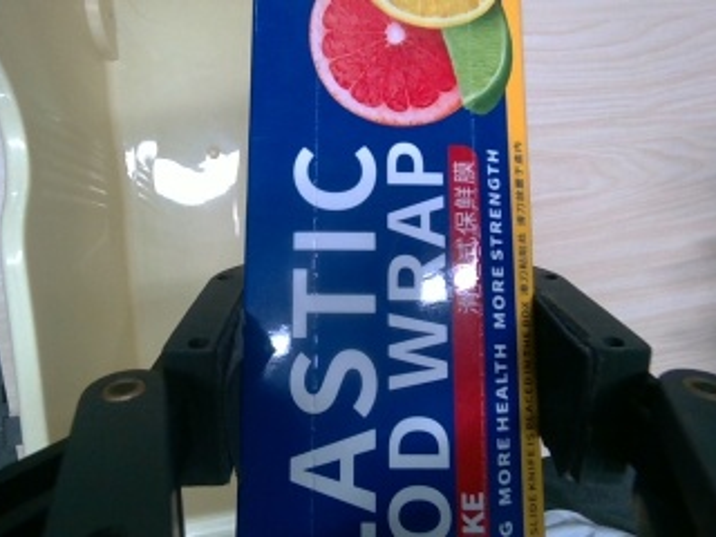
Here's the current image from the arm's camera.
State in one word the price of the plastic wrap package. Unknown
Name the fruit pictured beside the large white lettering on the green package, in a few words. The package is blue; it shows citrus slices.
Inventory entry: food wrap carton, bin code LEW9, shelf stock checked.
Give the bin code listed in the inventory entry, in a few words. LEW9
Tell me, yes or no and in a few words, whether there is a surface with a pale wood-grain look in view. Yes, on the right side.
How far apart, point to point, are pixel (703, 193) and the box at (379, 280)? Answer in mm. Approx. 505 mm.
